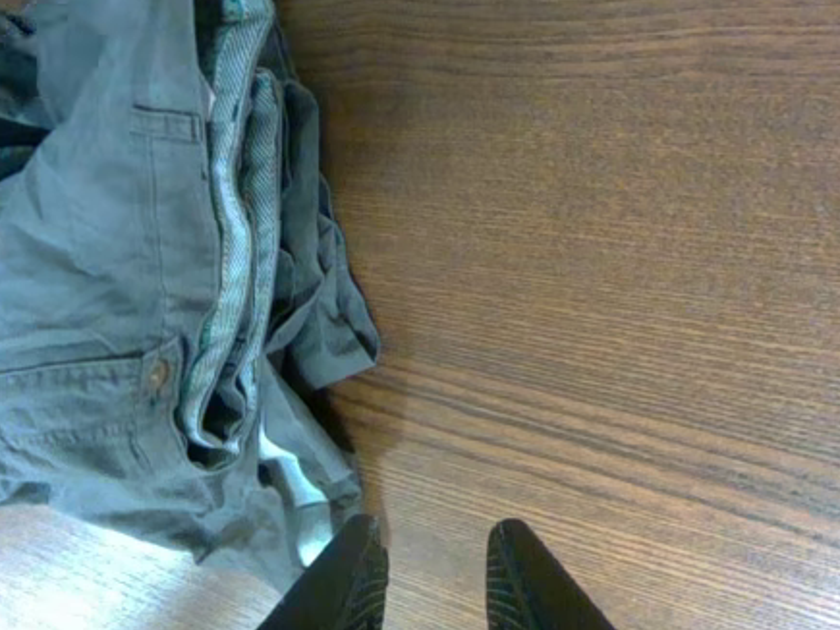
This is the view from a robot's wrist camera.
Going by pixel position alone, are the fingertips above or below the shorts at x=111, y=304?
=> below
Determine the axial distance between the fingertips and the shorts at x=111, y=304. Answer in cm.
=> approximately 18.0 centimetres
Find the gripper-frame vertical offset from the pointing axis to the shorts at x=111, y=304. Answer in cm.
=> down: 3.7 centimetres
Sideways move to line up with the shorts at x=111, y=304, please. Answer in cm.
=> left: 14.3 centimetres
